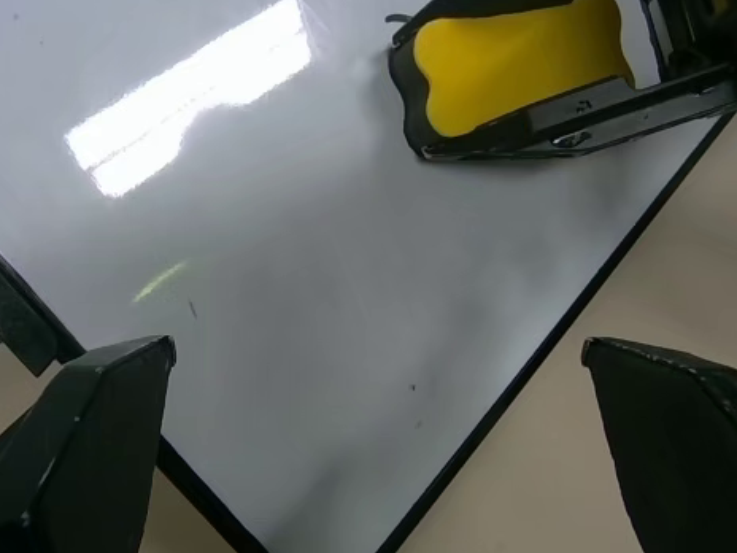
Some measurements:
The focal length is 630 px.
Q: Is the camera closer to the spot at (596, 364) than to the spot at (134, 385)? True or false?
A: False.
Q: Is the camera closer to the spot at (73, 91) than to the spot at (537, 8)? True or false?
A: True.
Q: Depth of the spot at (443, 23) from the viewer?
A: About 16.3 cm.
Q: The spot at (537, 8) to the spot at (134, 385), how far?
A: About 14.0 cm.
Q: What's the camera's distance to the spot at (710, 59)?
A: About 15.7 cm.
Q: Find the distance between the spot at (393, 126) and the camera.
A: About 17.7 cm.
